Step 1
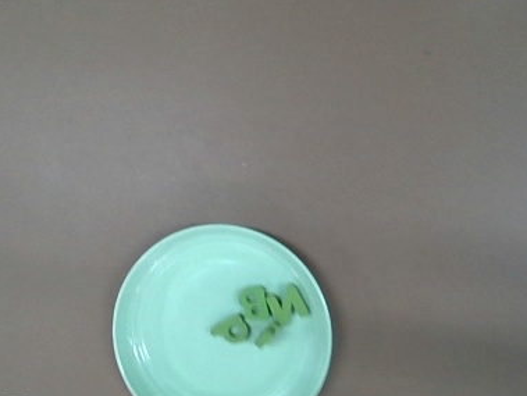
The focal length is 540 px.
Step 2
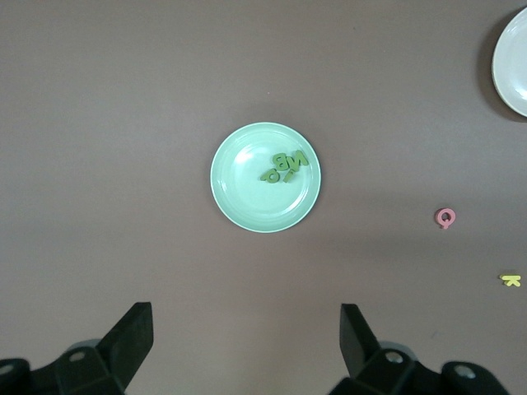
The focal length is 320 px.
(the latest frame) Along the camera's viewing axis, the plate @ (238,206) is 60 centimetres out.
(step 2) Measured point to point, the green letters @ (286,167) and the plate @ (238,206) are 11 centimetres apart.
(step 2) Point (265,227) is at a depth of 59 centimetres.
